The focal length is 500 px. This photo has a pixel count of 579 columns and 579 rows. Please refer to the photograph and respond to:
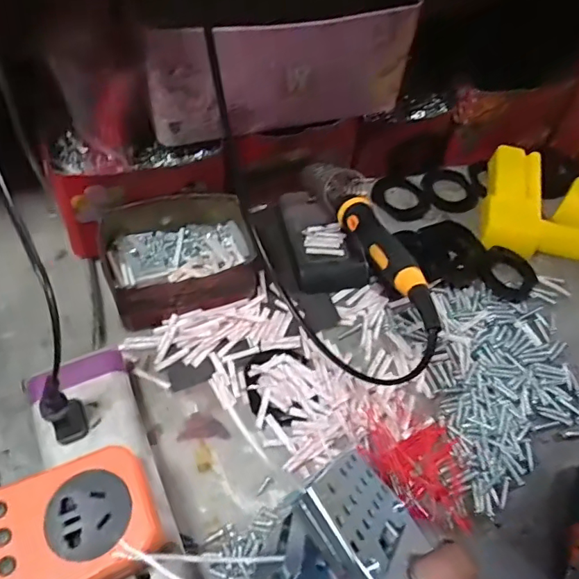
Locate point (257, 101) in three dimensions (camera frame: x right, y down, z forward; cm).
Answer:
(-2.4, -14.1, 37.5)

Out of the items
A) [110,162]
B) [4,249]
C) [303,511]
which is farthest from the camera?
[4,249]

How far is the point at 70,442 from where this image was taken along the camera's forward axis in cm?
30.6

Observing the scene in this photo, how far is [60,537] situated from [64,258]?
240mm

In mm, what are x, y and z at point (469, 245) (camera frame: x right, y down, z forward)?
(162, -40, 449)

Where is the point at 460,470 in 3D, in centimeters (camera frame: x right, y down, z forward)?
(11.5, 12.2, 33.7)

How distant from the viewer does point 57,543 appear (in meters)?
0.245

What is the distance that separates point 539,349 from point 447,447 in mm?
123

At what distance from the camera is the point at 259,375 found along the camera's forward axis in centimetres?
36.6

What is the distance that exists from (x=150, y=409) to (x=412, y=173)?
0.336 meters

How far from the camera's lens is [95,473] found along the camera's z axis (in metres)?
0.263

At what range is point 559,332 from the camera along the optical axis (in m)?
0.408

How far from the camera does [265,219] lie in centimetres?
46.0

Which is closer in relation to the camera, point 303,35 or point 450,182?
point 303,35

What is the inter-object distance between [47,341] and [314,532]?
0.261 meters

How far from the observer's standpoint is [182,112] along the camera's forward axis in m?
0.359

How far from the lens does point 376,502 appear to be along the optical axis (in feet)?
0.787

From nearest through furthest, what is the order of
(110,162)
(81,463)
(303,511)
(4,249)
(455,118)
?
1. (303,511)
2. (81,463)
3. (110,162)
4. (4,249)
5. (455,118)

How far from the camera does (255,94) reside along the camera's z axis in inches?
14.53

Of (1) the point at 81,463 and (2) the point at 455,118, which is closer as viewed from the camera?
(1) the point at 81,463

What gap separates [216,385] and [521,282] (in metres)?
0.275

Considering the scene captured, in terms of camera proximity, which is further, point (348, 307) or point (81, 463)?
point (348, 307)

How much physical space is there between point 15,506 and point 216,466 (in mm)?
121
